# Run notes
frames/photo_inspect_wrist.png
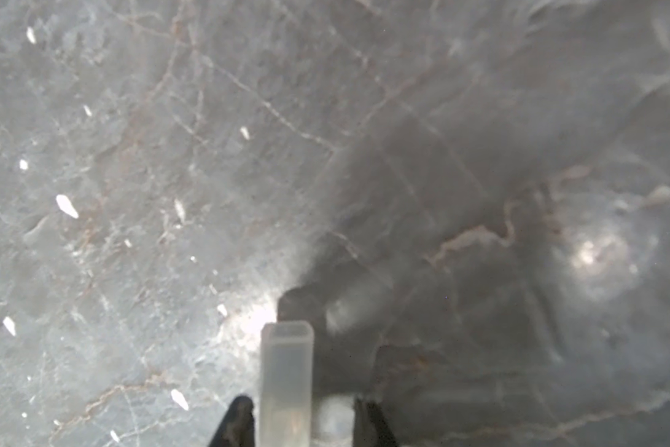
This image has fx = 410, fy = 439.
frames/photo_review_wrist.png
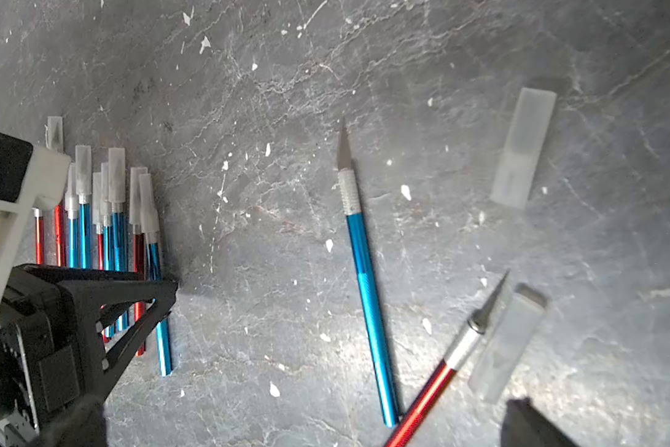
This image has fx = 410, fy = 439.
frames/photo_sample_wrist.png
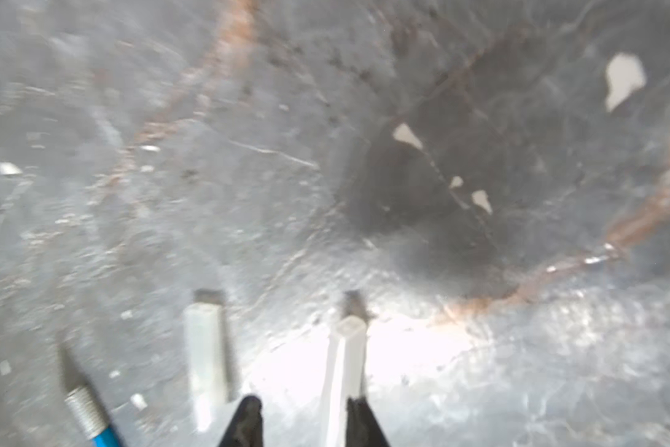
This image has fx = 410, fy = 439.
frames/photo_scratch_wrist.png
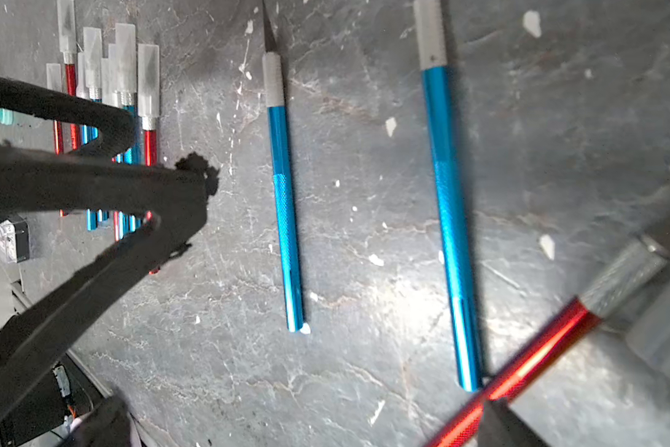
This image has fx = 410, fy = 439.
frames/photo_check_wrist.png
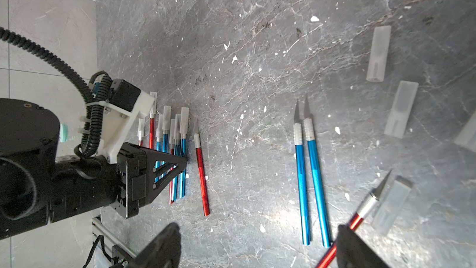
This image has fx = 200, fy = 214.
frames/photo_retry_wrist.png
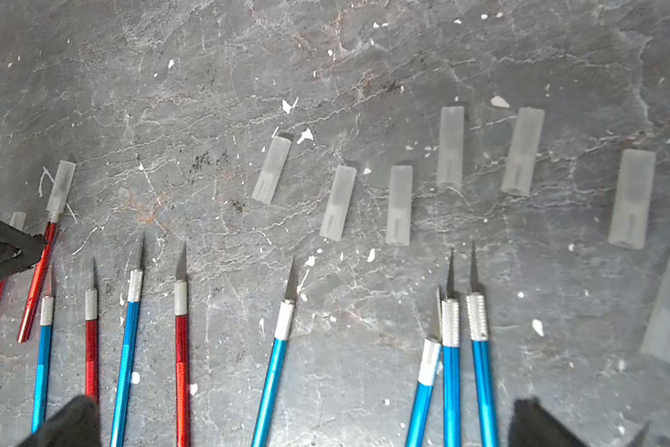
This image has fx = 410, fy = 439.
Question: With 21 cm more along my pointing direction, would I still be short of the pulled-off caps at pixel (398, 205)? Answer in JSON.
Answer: {"estimate": false}

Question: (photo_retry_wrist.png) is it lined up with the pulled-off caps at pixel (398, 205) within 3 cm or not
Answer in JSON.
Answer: {"estimate": false}

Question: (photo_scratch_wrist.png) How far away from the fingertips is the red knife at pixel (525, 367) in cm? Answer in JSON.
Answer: {"estimate_cm": 7}

